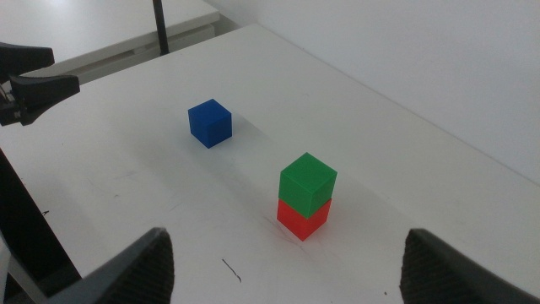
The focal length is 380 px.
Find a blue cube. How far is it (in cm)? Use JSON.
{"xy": [211, 122], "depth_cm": 59.4}
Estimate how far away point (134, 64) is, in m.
0.877
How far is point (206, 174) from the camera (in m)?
0.589
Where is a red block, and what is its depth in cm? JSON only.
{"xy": [302, 226], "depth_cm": 49.6}
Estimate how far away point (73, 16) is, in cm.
87.9
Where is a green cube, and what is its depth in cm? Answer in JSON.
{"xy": [308, 176], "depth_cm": 45.8}
